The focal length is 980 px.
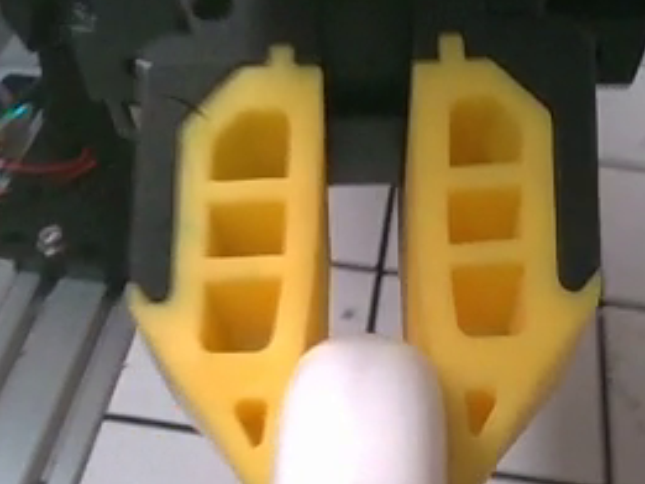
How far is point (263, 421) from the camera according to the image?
13.2cm

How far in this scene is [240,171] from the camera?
0.476 feet

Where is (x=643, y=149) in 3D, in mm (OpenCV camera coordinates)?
(171, -49, 518)

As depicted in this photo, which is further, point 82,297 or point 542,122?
point 82,297

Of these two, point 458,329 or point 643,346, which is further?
point 643,346

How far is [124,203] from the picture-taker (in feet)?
1.48

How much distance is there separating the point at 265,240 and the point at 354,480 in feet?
0.15

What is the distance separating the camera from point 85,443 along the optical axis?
0.37m

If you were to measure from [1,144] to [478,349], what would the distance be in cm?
39.3

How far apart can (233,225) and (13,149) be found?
36.9 centimetres

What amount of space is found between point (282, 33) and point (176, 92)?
18 millimetres

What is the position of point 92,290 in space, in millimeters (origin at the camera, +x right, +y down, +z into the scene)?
(-101, 22, 430)

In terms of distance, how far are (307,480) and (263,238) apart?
0.04 metres

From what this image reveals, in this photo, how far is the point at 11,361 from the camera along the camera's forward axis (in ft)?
1.33

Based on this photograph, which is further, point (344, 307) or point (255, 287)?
point (344, 307)

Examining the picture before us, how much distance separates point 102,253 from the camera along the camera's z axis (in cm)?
43.4

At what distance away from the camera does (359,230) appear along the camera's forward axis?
1.528 feet

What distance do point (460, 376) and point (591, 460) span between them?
271mm

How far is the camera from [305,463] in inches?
4.17

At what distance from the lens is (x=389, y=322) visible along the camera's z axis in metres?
0.42

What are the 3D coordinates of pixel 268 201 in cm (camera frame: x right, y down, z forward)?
(-0.8, -0.6, 13.6)
